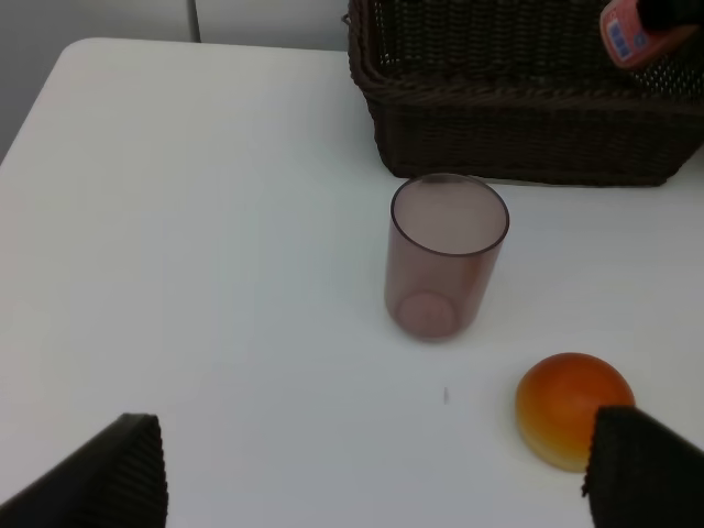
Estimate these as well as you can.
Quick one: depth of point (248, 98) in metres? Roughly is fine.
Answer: 0.63 metres
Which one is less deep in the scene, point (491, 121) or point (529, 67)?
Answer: point (491, 121)
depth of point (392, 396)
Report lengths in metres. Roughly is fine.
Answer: 0.43 metres
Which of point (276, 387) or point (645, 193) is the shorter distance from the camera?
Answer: point (276, 387)
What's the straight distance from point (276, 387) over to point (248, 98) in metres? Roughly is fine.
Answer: 0.31 metres
